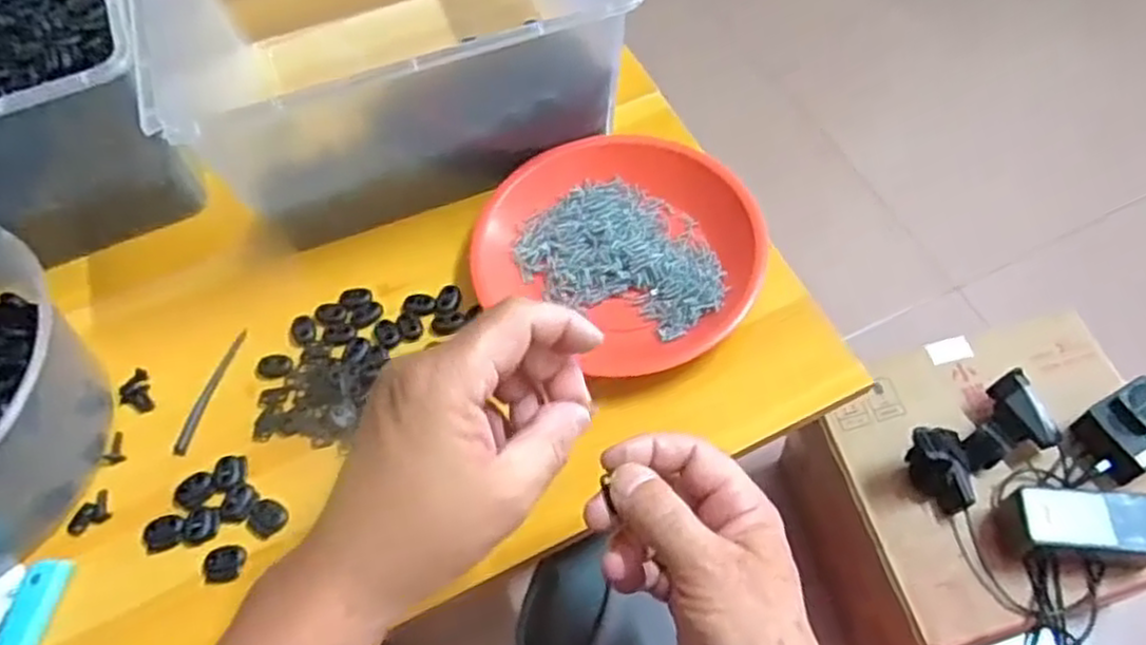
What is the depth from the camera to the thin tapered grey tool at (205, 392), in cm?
48.0
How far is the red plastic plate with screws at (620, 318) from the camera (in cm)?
51.6
